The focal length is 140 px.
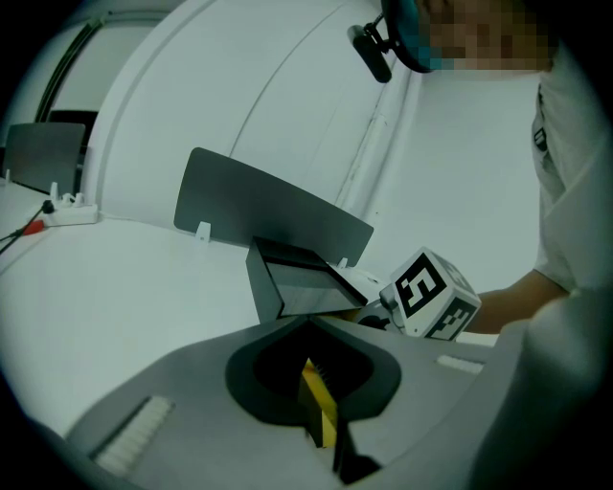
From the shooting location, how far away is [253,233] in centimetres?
45.3

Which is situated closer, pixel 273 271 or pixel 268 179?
pixel 273 271

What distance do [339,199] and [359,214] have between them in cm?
18.7

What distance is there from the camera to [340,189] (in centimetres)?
68.3

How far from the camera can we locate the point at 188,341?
0.128 metres

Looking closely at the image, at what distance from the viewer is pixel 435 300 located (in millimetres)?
94

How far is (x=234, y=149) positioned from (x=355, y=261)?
74.8cm

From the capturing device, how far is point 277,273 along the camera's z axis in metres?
0.277

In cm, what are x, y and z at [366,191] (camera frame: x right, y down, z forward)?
(33.1, -29.4, 75.2)

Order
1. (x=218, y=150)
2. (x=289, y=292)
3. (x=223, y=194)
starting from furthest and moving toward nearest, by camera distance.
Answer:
(x=218, y=150)
(x=223, y=194)
(x=289, y=292)

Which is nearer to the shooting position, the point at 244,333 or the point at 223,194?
the point at 244,333

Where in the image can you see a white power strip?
(71,206)

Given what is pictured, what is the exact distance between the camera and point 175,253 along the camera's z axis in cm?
26.6

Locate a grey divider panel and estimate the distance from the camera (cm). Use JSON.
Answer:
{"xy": [268, 206], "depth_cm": 43.8}

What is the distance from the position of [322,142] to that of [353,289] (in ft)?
1.970

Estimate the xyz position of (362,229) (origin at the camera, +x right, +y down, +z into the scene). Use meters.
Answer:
(0.268, -0.073, 0.673)

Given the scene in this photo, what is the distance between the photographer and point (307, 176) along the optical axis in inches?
23.13

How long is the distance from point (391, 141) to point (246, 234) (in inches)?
38.19

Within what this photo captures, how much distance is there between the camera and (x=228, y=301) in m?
0.225
